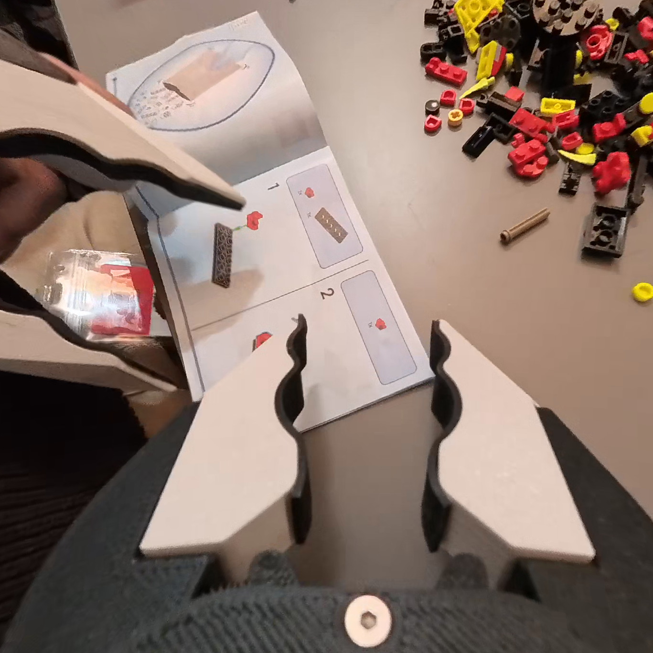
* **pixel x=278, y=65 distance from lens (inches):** 9
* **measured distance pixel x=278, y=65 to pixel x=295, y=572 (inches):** 10
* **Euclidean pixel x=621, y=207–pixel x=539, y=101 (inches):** 3
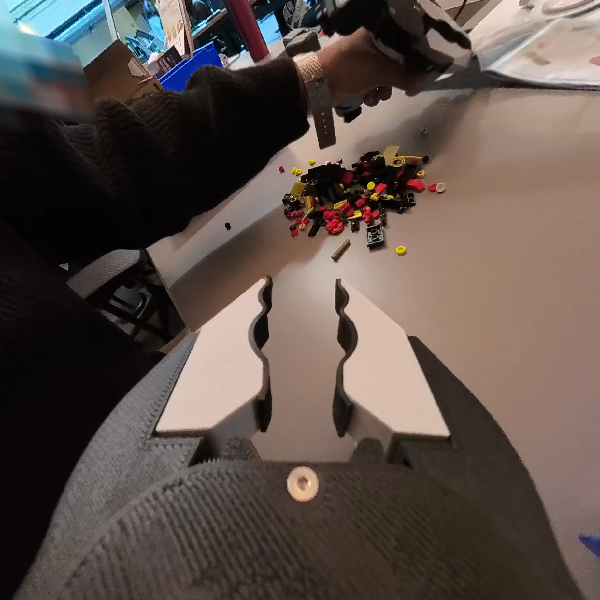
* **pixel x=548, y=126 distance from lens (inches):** 9
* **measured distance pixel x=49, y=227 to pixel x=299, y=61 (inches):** 12
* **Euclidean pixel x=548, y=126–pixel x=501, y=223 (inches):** 5
